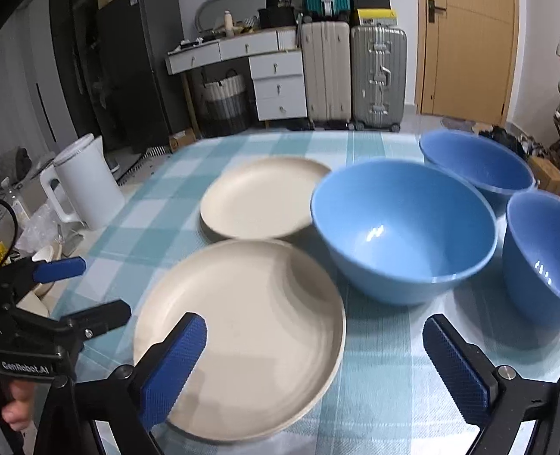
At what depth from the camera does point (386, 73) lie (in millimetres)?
1518

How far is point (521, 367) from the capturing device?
0.147 metres

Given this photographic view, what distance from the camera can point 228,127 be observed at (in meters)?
2.080

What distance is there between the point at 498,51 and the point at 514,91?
508 mm

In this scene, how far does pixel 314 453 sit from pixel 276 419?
0.046m

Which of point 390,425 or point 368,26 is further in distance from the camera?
point 368,26

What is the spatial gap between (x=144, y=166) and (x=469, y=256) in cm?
229.2

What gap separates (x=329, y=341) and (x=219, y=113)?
2.151 metres

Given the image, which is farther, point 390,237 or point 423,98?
point 423,98

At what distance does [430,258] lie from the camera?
0.267 meters

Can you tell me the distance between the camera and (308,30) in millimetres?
1447

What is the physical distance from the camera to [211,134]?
7.160 feet

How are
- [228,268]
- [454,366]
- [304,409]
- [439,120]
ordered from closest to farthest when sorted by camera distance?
[454,366] → [304,409] → [228,268] → [439,120]

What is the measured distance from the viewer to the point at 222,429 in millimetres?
153

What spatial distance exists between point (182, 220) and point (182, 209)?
31 millimetres

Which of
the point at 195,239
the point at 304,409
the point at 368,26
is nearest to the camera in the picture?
the point at 304,409

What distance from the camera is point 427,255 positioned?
27.1 cm

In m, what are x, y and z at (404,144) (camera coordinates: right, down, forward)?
(0.265, -0.186, 0.507)

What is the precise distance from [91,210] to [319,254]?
0.645 metres

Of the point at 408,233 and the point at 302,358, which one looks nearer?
the point at 302,358

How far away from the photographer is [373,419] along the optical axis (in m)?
0.162

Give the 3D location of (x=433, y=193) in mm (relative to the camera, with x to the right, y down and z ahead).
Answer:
(178, -42, 271)

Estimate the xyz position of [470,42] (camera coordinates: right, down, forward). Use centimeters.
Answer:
(173.9, -186.7, 157.1)
